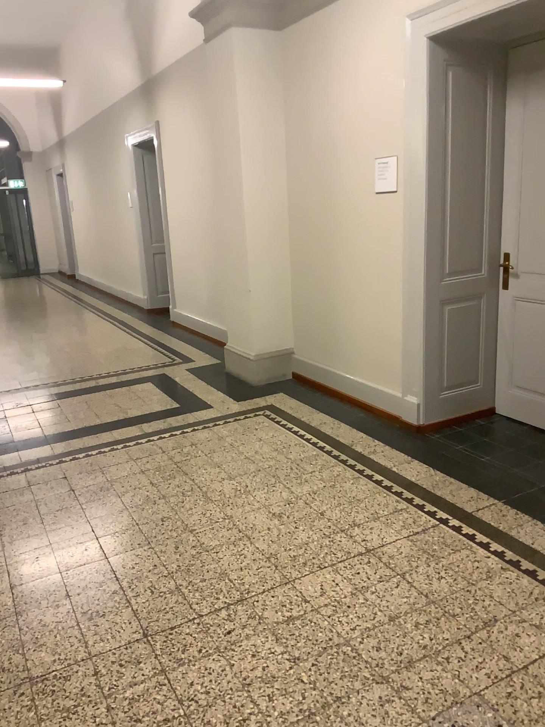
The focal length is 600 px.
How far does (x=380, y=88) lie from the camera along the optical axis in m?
3.73

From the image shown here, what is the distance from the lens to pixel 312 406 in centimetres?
448

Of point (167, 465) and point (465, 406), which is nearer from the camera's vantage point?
point (167, 465)

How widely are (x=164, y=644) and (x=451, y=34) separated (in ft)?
10.8

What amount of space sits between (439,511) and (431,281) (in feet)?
4.87

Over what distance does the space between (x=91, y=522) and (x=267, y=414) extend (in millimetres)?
1679

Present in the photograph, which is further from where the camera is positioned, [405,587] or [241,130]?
[241,130]

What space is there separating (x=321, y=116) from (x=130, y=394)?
2615 millimetres

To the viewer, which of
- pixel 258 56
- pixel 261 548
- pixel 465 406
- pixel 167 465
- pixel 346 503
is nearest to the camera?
pixel 261 548

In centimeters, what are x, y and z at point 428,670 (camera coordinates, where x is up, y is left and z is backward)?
(-102, -51, -195)

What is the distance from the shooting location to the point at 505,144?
369cm

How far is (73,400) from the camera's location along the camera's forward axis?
4883mm

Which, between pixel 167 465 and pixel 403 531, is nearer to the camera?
pixel 403 531

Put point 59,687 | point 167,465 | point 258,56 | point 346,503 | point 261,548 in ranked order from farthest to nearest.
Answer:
point 258,56 > point 167,465 > point 346,503 > point 261,548 > point 59,687

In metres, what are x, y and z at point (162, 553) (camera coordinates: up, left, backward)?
(-0.89, 0.49, -2.69)

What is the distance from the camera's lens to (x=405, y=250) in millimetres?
3715

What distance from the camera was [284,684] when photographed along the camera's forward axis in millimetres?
1934

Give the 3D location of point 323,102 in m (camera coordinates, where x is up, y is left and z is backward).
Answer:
(1.81, -0.37, -4.30)

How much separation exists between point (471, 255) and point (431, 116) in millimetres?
891

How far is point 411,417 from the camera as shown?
3.97 m

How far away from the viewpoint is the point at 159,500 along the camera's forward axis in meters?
3.19

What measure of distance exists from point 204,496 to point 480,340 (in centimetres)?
209

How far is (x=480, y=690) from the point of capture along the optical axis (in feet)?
6.13
